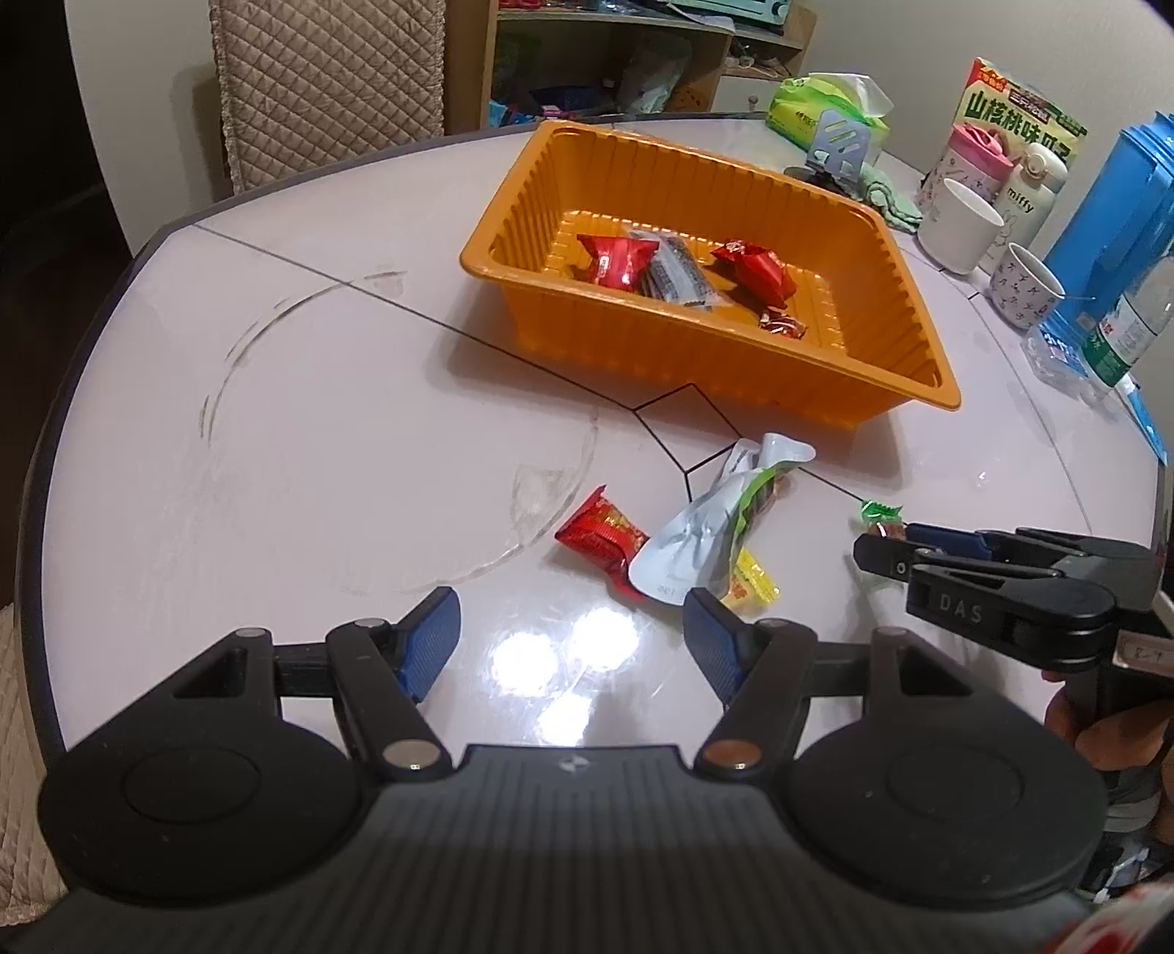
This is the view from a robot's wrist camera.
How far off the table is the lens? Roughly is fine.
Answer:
0.22 meters
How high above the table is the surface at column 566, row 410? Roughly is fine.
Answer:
0.00 meters
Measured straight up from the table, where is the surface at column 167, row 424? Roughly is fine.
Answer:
0.00 meters
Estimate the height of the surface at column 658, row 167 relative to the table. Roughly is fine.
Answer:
0.05 meters
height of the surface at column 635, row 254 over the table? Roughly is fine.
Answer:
0.04 meters
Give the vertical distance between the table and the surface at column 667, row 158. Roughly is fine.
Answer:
0.06 meters
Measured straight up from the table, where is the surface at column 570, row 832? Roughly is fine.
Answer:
0.16 meters
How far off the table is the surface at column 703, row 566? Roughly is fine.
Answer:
0.02 meters
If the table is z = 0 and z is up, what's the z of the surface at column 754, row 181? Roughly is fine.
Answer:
0.06 meters
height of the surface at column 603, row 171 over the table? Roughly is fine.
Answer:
0.04 meters
